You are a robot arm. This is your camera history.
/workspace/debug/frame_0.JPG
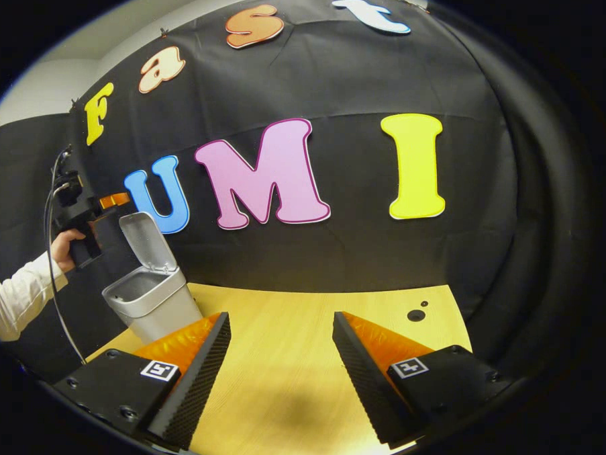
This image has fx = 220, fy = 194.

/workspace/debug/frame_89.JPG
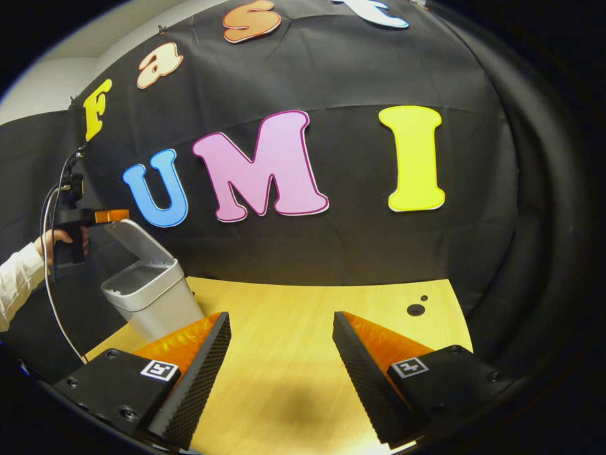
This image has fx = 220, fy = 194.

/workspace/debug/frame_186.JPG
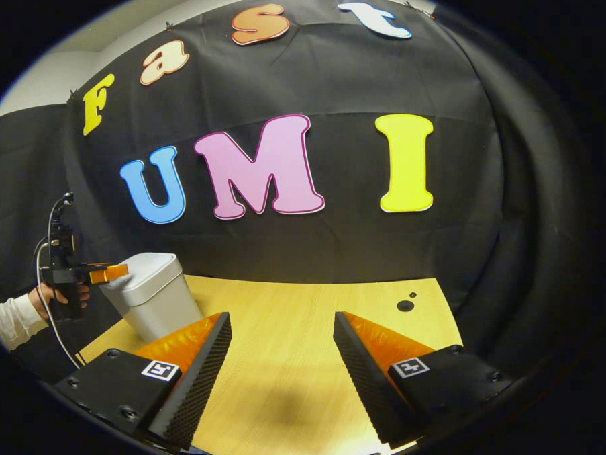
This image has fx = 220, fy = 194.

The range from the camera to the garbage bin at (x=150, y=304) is 40.5 cm.
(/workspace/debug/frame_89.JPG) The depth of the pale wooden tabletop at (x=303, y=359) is 41.2 cm.
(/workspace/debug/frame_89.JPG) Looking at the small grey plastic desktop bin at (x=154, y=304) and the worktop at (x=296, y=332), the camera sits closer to the small grey plastic desktop bin.
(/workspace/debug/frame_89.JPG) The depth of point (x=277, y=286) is 71.1 cm.
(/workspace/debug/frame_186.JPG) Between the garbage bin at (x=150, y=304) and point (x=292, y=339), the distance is 37.5 cm.
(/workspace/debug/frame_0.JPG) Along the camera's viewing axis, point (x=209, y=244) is 66.5 cm out.
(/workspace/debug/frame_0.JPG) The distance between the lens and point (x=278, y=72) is 40.8 cm.
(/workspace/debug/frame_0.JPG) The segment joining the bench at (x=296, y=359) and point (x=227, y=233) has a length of 45.4 cm.
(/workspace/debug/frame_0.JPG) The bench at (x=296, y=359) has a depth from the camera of 42.6 cm.
